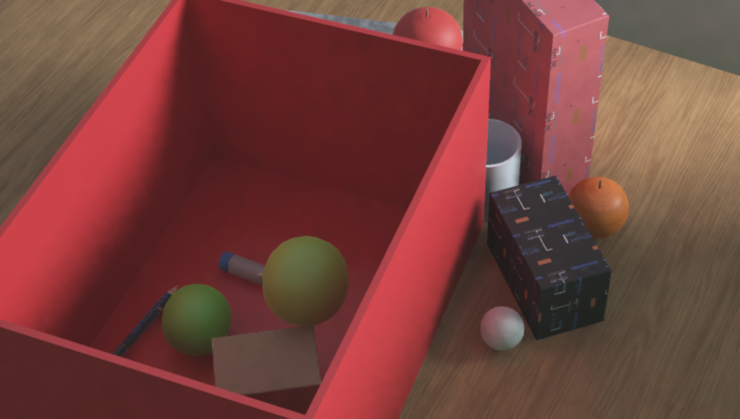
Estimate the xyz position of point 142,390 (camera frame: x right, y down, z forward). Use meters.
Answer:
(-0.165, 0.131, 0.970)

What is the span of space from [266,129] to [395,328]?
331 mm

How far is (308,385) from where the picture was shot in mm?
1101

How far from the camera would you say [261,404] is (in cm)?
92.8

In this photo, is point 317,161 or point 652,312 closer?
point 652,312

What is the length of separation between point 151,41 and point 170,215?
0.675ft

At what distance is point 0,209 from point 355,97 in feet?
1.29

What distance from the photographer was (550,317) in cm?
120.8

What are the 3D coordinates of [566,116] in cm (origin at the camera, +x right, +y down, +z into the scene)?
(18.4, -8.7, 125.4)

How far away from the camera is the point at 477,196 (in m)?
1.26

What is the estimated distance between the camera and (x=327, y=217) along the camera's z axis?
133.4 cm

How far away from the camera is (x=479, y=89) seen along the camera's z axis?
1152 millimetres

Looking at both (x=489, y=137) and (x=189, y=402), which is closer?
(x=189, y=402)

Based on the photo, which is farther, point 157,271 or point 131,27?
point 131,27

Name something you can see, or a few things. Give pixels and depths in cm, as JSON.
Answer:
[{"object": "ball", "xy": [502, 328], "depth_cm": 119.5}, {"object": "box", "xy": [547, 257], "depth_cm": 119.7}]

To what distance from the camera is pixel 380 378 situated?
3.522 feet

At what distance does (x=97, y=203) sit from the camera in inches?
46.40

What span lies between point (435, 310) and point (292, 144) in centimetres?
24.1
